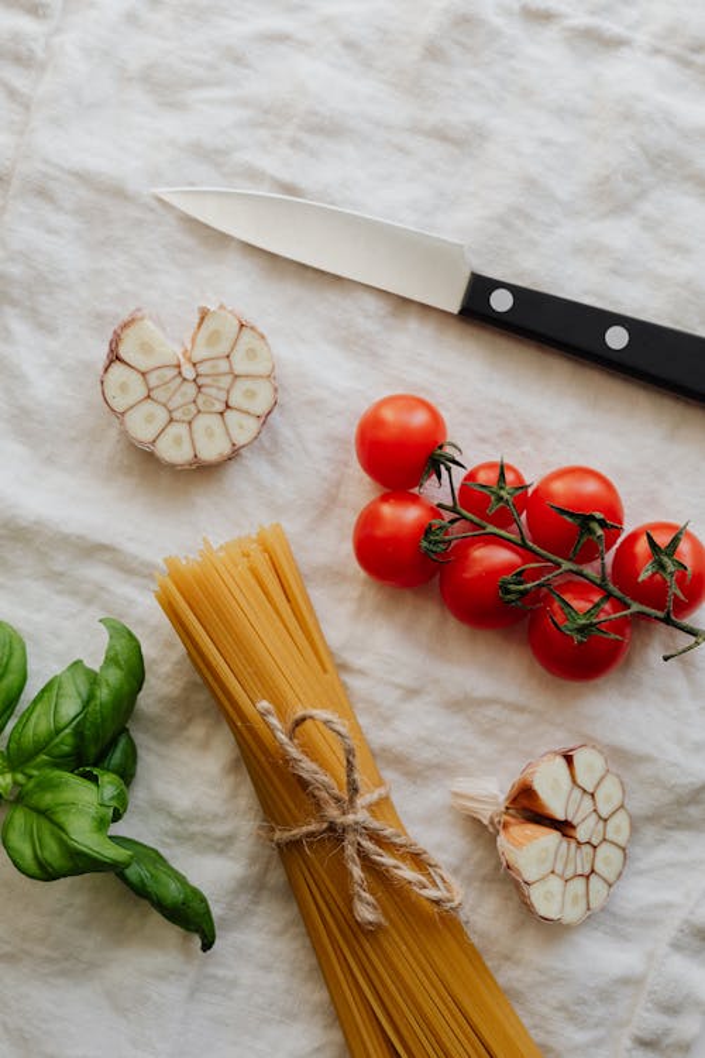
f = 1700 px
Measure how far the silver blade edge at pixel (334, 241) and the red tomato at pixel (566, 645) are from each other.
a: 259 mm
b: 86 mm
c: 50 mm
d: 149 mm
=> d
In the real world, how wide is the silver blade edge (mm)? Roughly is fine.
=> 20 mm
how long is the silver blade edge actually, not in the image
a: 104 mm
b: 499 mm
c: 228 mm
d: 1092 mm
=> a
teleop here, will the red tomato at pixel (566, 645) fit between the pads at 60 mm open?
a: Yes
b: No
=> a
